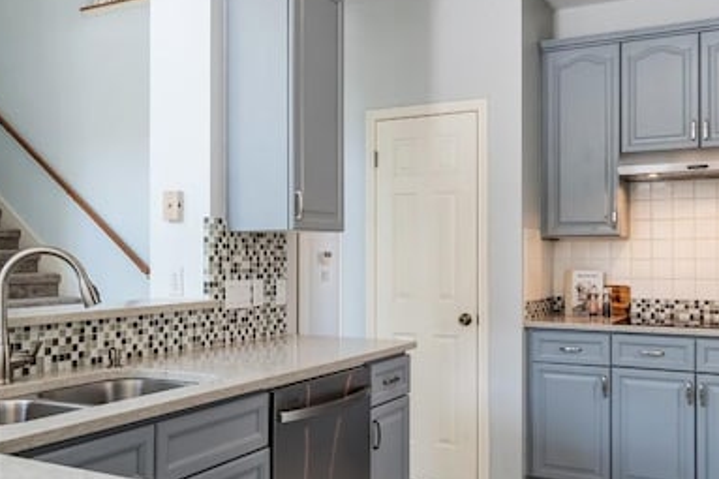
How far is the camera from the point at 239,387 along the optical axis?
2.08m

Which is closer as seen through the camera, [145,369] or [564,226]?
[145,369]

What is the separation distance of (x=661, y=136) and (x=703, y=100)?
0.26 m

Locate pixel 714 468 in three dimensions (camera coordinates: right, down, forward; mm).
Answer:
(1679, 1084, 3510)

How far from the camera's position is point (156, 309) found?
263 centimetres

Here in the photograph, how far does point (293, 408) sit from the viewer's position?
7.61ft

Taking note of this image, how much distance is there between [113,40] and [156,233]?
308 centimetres

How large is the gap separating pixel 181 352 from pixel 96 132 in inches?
134

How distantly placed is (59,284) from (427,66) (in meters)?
3.25

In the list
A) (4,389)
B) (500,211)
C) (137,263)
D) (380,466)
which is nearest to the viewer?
(4,389)

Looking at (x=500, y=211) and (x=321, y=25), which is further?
(x=500, y=211)

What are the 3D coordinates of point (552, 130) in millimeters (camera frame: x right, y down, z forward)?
(1072, -603, 4153)

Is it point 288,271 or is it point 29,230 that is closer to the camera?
point 288,271

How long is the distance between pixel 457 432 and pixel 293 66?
2219mm

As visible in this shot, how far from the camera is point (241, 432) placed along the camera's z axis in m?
2.10

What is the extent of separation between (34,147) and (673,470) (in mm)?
5079

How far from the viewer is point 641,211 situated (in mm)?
4220

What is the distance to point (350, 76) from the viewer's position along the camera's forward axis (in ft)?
14.6

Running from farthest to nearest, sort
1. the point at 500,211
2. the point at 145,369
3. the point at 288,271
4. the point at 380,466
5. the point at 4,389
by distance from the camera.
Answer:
the point at 500,211 > the point at 288,271 > the point at 380,466 > the point at 145,369 > the point at 4,389

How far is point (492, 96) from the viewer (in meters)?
4.01

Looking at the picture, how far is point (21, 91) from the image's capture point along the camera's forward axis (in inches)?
238

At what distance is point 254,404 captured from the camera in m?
2.16

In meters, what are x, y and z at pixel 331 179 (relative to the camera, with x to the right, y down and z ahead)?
(-0.12, -0.25, 3.15)
